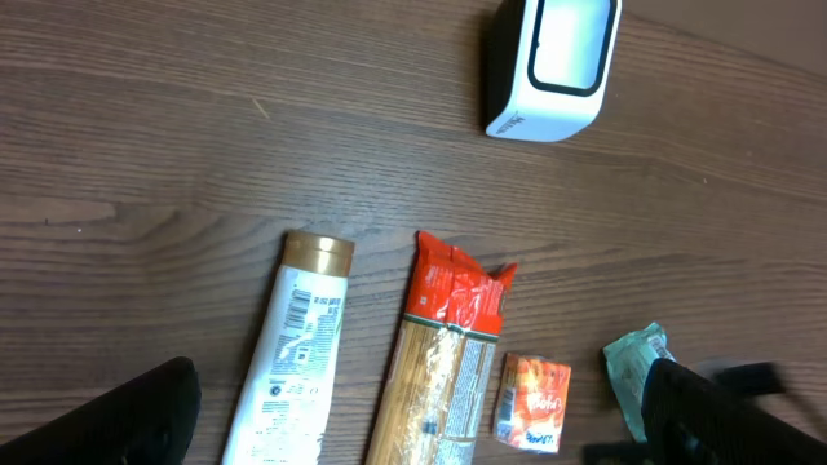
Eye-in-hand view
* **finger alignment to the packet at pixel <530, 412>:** 10 cm to the right, then 22 cm down
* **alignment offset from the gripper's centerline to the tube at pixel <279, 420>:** 9 cm to the left, then 17 cm down
